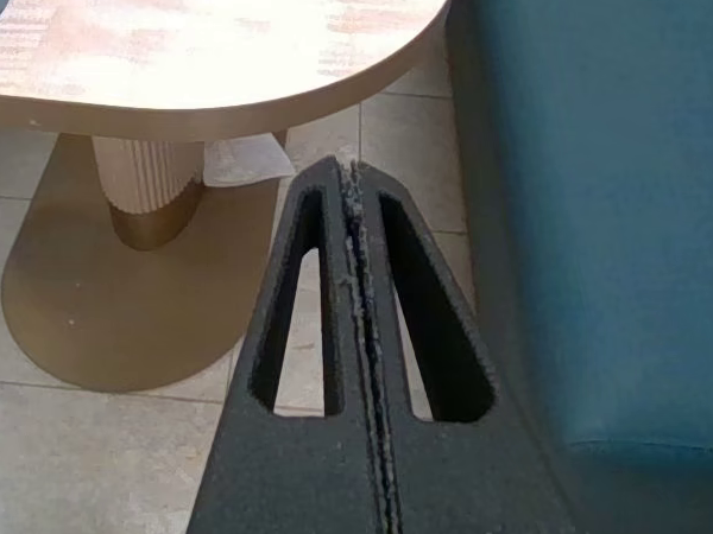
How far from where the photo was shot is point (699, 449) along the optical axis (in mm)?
610

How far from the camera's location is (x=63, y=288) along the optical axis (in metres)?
1.104

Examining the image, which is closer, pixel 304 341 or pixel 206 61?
pixel 206 61

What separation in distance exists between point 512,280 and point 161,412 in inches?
20.23

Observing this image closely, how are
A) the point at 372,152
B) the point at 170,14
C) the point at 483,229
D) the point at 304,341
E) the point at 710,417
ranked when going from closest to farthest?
the point at 170,14 < the point at 710,417 < the point at 483,229 < the point at 304,341 < the point at 372,152

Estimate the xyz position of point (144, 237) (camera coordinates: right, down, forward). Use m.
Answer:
(-0.328, -0.044, 1.151)

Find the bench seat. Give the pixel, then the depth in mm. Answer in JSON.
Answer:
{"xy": [699, 147], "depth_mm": 772}

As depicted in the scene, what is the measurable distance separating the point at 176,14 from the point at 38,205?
0.939 m

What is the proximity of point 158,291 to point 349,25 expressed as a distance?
829mm

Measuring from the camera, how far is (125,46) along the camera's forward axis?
1.117ft

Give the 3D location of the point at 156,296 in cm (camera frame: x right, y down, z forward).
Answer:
(-29.9, 4.3, 111.6)

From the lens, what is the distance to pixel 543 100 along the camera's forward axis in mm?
807

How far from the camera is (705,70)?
84.2cm

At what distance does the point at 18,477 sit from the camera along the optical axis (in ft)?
3.065

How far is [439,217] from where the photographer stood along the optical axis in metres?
1.269

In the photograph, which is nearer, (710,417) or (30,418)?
(710,417)

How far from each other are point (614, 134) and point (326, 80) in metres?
0.513

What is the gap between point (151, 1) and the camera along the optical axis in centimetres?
36.2
